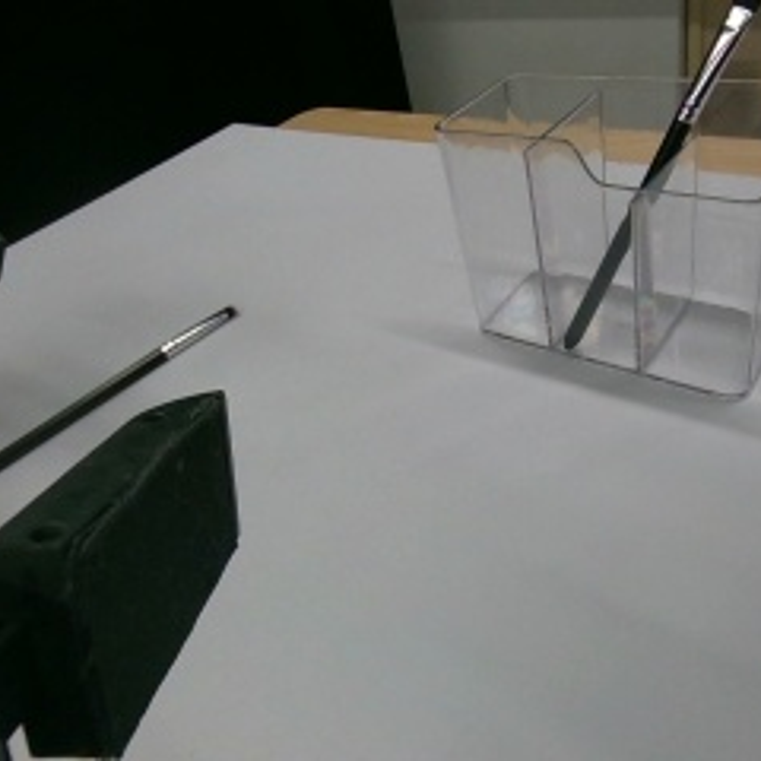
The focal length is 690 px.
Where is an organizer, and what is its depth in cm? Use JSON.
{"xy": [550, 141], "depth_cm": 23.8}
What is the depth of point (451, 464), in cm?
27.0
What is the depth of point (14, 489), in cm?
30.8
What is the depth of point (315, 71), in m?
1.569
